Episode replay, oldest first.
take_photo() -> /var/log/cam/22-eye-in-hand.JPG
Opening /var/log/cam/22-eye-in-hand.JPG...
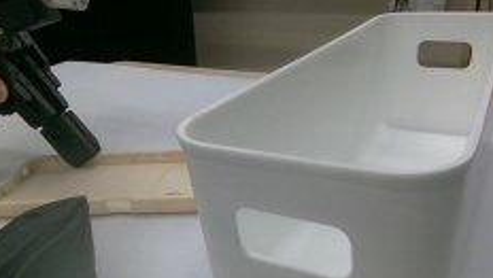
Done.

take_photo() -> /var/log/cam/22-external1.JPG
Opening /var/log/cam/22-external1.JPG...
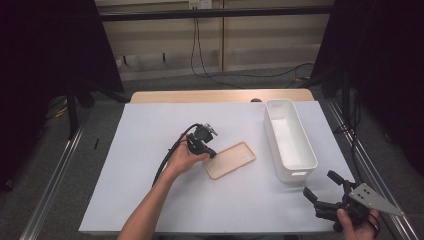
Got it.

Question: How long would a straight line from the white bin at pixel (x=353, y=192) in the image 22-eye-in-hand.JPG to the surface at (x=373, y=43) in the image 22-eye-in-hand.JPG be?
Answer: approximately 24.3 centimetres

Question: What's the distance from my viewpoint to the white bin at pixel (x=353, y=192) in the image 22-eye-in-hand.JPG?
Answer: approximately 12.8 centimetres

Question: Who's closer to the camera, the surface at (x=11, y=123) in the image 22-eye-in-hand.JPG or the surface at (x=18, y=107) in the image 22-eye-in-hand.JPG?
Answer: the surface at (x=18, y=107) in the image 22-eye-in-hand.JPG

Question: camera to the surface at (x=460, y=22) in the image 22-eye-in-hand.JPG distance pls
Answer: approximately 34.2 centimetres

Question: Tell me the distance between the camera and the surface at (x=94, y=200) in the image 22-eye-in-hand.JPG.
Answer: approximately 30.6 centimetres

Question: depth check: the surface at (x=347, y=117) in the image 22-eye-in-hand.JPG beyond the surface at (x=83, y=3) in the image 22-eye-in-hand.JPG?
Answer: no

